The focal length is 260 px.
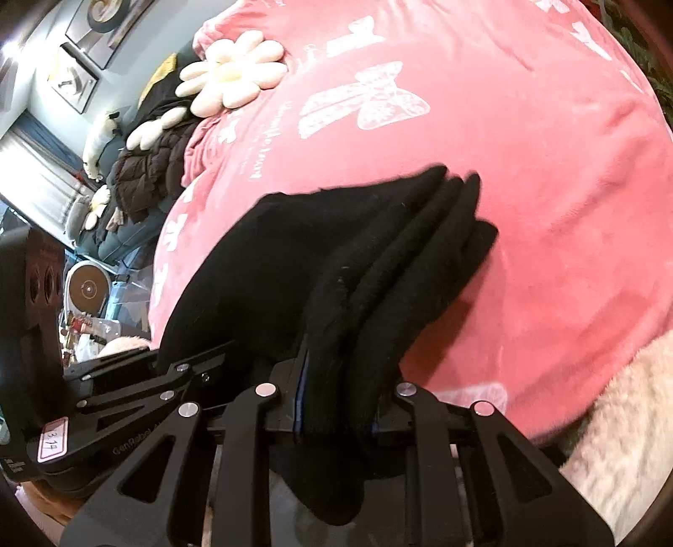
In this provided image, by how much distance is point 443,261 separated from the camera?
144 mm

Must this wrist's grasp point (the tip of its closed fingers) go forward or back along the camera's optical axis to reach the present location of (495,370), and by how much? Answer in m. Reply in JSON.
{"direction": "forward", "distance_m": 0.042}

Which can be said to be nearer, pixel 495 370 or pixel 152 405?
pixel 152 405

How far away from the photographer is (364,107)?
34.9 centimetres

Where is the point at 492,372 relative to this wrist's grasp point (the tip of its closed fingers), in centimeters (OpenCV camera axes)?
(12.6, 4.5, 4.3)

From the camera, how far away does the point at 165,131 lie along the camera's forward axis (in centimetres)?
80.2

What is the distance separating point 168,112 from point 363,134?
1.03 m

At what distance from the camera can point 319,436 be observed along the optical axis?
74 millimetres

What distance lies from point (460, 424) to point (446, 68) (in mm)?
550

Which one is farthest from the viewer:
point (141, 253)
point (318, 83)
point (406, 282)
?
point (141, 253)

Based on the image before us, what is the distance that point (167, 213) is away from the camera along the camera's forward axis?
3.466ft

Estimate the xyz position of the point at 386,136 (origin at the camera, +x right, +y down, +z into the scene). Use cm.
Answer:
(6.4, -17.5, 29.6)

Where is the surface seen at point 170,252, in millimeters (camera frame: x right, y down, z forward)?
(-424, -51, 565)

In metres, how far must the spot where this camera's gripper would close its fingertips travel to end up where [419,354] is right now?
0.10

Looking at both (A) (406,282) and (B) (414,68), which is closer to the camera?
(A) (406,282)

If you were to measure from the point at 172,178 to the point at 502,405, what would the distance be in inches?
43.70

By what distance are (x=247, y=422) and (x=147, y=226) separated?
1.53 m

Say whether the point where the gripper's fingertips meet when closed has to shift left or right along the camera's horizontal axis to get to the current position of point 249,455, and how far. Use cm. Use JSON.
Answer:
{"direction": "left", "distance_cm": 2.4}

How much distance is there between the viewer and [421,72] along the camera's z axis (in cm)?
36.3

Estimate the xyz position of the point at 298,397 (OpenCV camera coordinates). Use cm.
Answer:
(-1.3, 4.3, 8.1)

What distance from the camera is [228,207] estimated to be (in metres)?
0.44

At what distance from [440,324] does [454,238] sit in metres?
0.08

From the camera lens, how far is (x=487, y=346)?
182 mm

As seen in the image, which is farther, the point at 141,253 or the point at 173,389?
the point at 141,253

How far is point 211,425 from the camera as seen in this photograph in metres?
0.07

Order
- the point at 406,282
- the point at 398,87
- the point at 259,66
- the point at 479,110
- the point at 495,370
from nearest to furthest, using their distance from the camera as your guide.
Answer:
1. the point at 406,282
2. the point at 495,370
3. the point at 479,110
4. the point at 398,87
5. the point at 259,66

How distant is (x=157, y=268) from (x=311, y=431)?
2.321 feet
